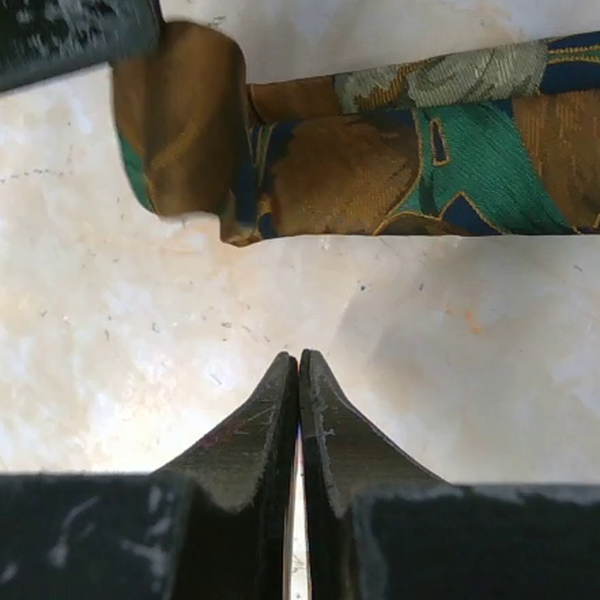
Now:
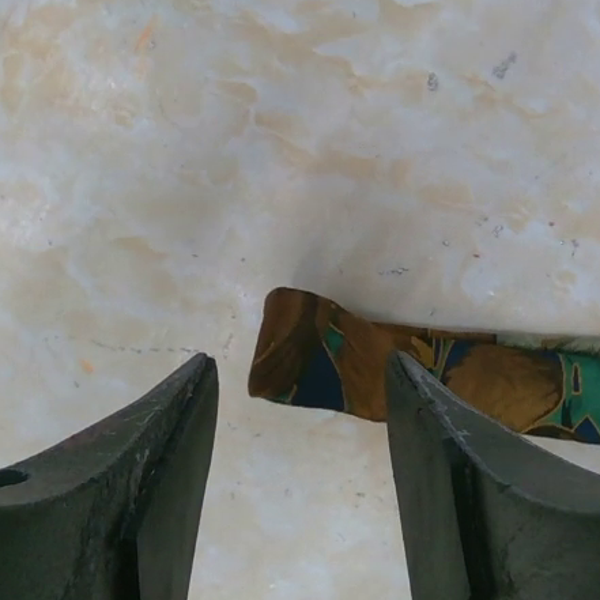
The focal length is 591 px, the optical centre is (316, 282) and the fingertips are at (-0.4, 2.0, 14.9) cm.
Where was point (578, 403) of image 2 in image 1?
[445, 176]
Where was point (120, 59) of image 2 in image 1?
out of view
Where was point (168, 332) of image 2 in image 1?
[21, 154]
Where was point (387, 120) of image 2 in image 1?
out of view
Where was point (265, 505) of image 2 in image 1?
[139, 344]
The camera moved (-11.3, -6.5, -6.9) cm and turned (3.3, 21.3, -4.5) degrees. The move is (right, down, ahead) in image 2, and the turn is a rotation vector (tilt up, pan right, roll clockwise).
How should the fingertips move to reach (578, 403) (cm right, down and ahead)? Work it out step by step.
In image 1: (445, 176)
Lens distortion: small
Without the rotation = (445, 176) rotated by (-3.3, -21.3, 4.5) degrees = (229, 214)
Parallax in x = 229 - 578 = -349 px
Pixels from centre = 229 - 316 = -87 px
Depth = (focal length × move right - pixels from centre × move ahead) / parallax = (591 × (-11.3) - (-87) × (-6.9)) / (-349) = (-6678.3 - 600.3) / (-349) = -7278.6 / (-349) = 20.9 cm
Right of the camera = (x - centre x) × depth / focal length = (578 - 316) × 20.9 / 591 = 9.3 cm
Down from the camera = (y - centre y) × depth / focal length = (403 - 282) × 20.9 / 591 = 4.3 cm
From the fingertips = (right, down, depth) - fingertips = (9.3, 4.3, 20.9) - (-0.4, 2.0, 14.9) = (9.7, 2.3, 6.0) cm
If I closed now, would that point be between the fingertips? no
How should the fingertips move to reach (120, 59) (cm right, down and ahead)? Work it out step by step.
In image 1: out of view, so can't triangulate
Depth by eye ≈ 21.5 cm
Right of the camera = (x - centre x) × depth / focal length = (120 - 316) × 21.5 / 591 = -7.1 cm
Down from the camera = (y - centre y) × depth / focal length = (59 - 282) × 21.5 / 591 = -8.1 cm
From the fingertips = (right, down, depth) - fingertips = (-7.1, -8.1, 21.5) - (-0.4, 2.0, 14.9) = (-6.7, -10.1, 6.6) cm
If I closed now, would that point be between the fingertips? no
